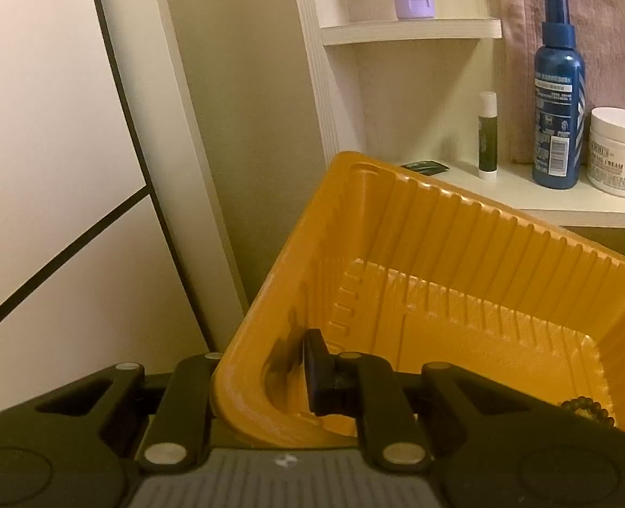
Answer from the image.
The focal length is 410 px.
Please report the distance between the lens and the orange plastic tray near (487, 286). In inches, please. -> ~10.4 inches
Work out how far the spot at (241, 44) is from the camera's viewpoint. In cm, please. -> ~34.6 centimetres
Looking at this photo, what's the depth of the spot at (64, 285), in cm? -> ~28.7 centimetres
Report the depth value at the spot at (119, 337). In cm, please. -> ~35.3 centimetres
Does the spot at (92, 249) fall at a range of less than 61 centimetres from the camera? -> yes
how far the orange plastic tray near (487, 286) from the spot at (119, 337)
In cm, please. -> ~31.8 centimetres
